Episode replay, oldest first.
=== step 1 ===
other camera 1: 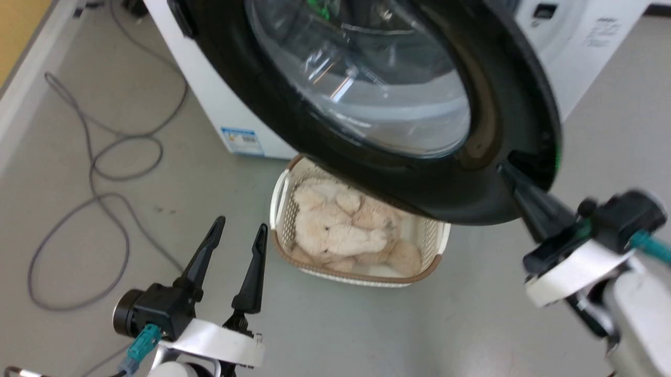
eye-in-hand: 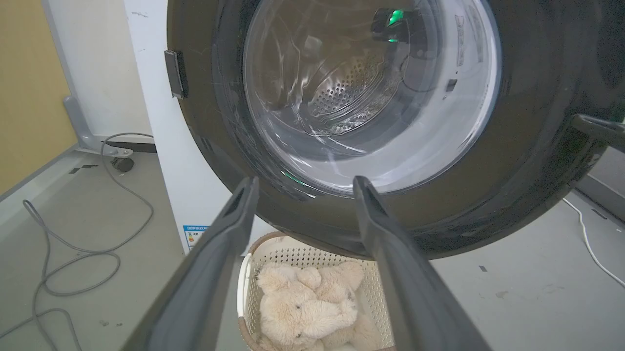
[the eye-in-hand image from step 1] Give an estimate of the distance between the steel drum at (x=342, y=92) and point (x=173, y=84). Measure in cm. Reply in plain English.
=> Roughly 27.4 cm in a straight line.
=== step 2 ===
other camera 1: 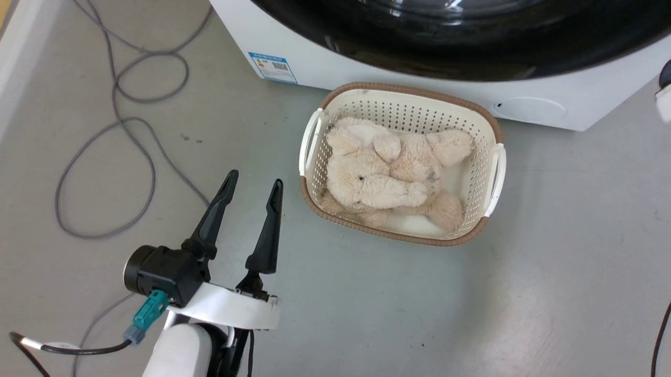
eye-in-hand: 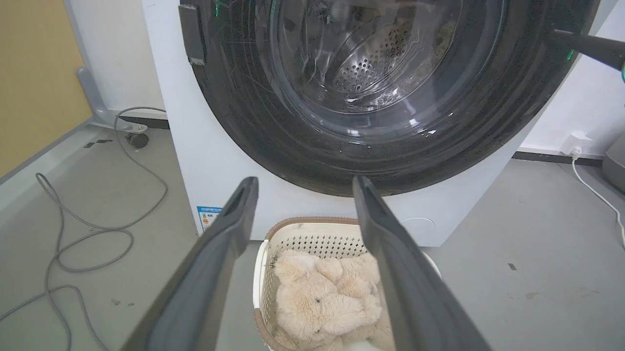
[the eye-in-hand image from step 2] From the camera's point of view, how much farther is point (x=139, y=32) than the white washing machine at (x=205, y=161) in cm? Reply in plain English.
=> Point (x=139, y=32) is 33.4 cm farther back.
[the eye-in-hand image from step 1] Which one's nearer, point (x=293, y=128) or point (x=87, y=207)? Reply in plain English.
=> Closer: point (x=293, y=128)
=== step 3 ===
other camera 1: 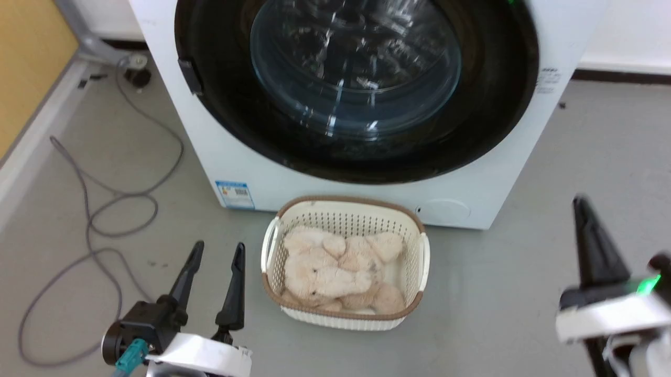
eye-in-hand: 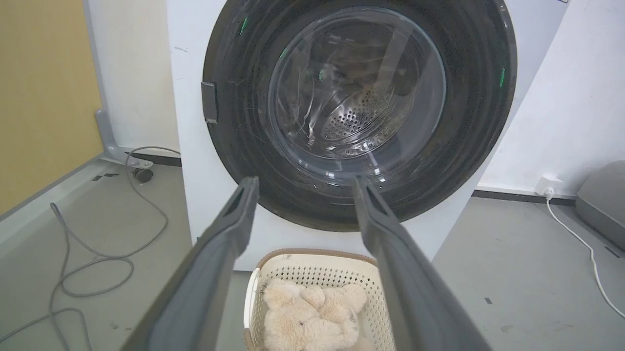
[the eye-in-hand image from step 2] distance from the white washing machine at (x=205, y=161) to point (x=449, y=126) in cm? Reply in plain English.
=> Just about 41.7 cm.
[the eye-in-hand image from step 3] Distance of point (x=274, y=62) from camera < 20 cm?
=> No
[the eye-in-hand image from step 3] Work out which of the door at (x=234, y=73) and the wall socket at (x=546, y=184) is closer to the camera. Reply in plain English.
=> I'd say the door.
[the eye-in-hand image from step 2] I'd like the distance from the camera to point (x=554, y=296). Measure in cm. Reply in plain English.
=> Roughly 58.0 cm.
